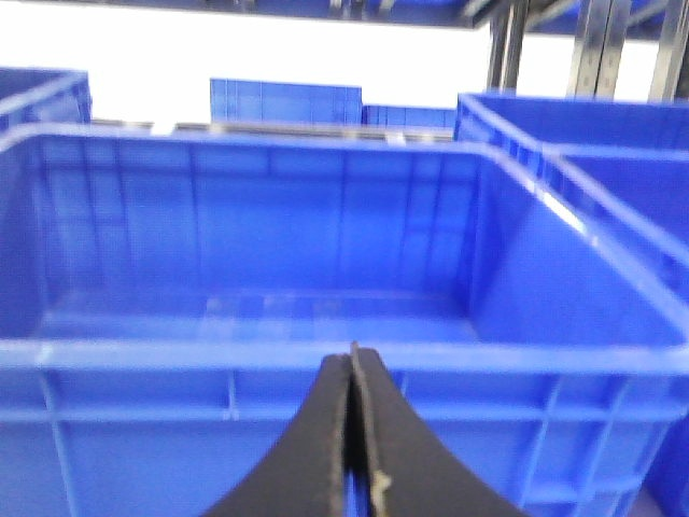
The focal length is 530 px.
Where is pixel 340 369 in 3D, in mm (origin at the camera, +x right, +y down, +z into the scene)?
(-2, 24, 102)

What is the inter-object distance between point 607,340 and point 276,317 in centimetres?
28.5

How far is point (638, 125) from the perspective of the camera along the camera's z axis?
0.77 meters

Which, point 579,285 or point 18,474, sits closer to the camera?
point 18,474

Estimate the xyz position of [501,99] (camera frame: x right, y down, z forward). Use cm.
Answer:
(21.5, -20.8, 74.6)

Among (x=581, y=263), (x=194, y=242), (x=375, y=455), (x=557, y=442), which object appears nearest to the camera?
(x=375, y=455)

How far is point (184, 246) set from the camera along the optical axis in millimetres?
490

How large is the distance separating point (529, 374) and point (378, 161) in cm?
28.9

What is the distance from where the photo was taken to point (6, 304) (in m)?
0.41

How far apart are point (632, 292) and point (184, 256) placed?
373mm

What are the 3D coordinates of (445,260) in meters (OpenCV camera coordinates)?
(0.094, 0.012, 0.514)

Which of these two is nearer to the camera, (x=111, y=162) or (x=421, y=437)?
(x=421, y=437)

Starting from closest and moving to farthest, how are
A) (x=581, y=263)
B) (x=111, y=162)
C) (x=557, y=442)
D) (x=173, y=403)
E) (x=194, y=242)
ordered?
(x=173, y=403)
(x=557, y=442)
(x=581, y=263)
(x=111, y=162)
(x=194, y=242)

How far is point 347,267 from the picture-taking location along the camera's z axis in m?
0.51

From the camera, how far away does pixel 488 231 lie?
0.46m

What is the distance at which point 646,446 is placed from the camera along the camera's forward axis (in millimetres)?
243

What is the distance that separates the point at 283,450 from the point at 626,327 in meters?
0.25

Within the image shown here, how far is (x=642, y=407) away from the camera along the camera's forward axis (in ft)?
0.74

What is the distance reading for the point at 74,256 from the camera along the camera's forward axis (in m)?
0.49

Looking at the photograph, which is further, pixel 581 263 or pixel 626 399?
pixel 581 263

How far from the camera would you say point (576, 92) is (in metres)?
1.10

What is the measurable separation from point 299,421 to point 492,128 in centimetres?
55.4

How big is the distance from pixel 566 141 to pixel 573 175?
15.01 inches
